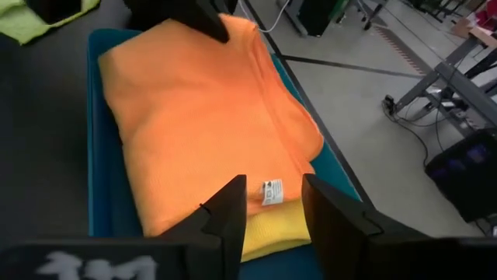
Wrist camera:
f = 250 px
Need depth of the white label at (272, 190) from the camera.
(A) 21.1cm
(B) 47.8cm
(C) 31.8cm
A
Is the gripper pointing at the white label at (272, 190) tightly enough, meaning within 2.6cm?
(A) No
(B) Yes
A
What is the full left/right, up/down, forward/back move of the jaws toward the yellow towel at (274, 224)?
(A) right 1.0cm, then down 7.8cm, then forward 7.1cm
(B) right 1.0cm, then up 7.8cm, then forward 7.1cm
A
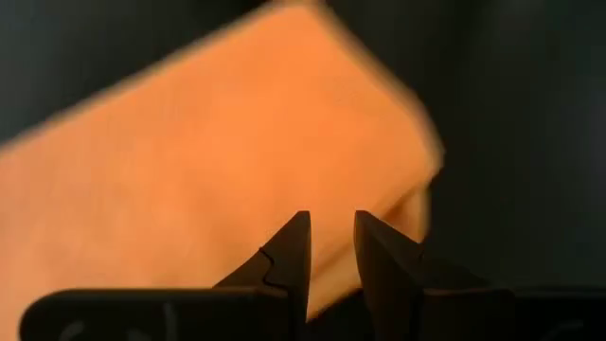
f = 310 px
Need depth of the cloth at (189, 170) from the camera.
(A) 30.2cm
(B) 15.0cm
B
